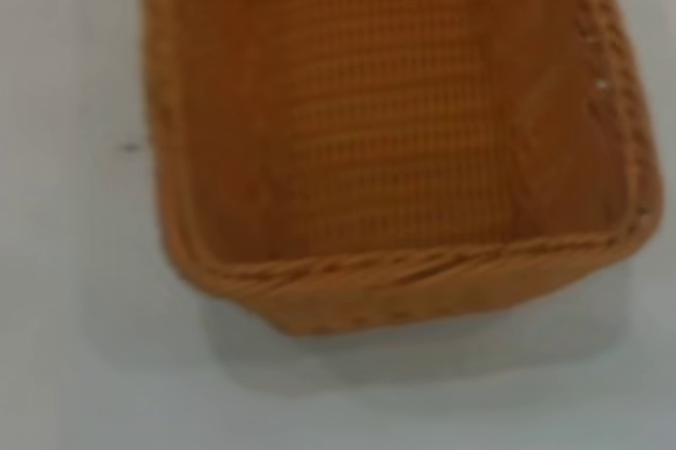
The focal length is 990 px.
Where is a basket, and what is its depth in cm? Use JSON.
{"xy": [395, 145], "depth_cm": 50.3}
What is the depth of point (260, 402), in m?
0.457
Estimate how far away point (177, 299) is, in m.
0.477
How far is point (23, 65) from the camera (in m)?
0.531
